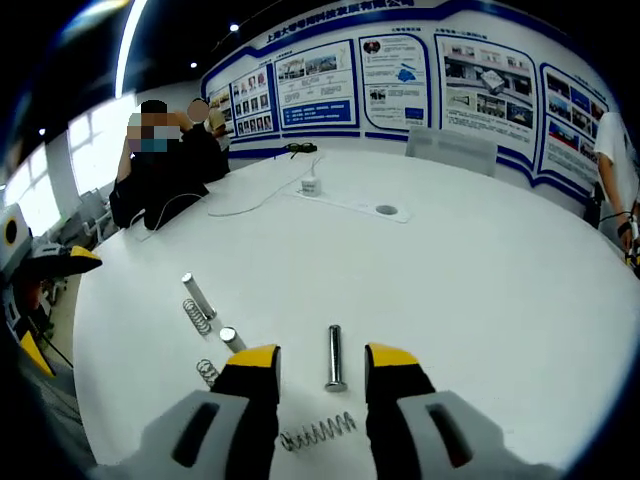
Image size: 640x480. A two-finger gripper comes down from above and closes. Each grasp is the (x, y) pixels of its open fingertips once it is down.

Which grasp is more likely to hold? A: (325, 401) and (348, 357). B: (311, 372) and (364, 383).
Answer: B

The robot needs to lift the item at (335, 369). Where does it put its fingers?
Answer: [[316, 357], [354, 358]]

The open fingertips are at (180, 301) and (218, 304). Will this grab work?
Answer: Yes

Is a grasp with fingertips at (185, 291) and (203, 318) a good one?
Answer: Yes

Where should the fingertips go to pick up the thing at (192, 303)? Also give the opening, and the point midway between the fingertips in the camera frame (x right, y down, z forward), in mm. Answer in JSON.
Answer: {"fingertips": [[177, 309], [217, 282]], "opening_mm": 56, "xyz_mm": [-132, 51, 188]}

